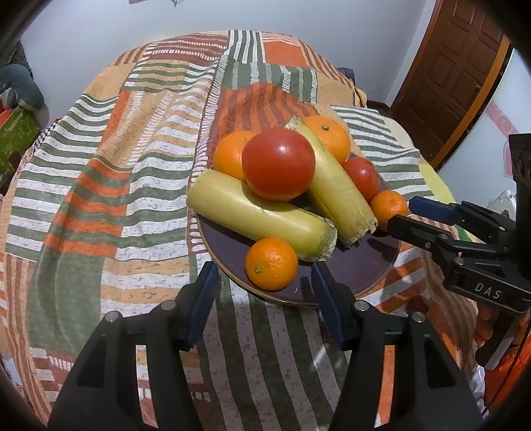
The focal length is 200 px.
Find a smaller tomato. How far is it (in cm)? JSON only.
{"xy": [360, 169], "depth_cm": 16.7}
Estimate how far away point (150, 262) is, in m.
0.143
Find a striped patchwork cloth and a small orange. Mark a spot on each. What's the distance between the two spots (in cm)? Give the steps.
Striped patchwork cloth: at (100, 232), depth ≈ 14.5 cm
Small orange: at (271, 261), depth ≈ 11.9 cm
Difference across the image ≈ 16.1 cm
Depth difference = 14.5 - 11.9 = 2.6 cm
Total distance = sqrt(difference across the image^2 + depth difference^2) = sqrt(16.1^2 + 2.6^2) = 16.3 cm
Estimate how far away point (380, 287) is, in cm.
15.1
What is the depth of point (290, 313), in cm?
13.5
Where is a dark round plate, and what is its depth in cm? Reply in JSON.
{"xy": [358, 267], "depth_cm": 15.2}
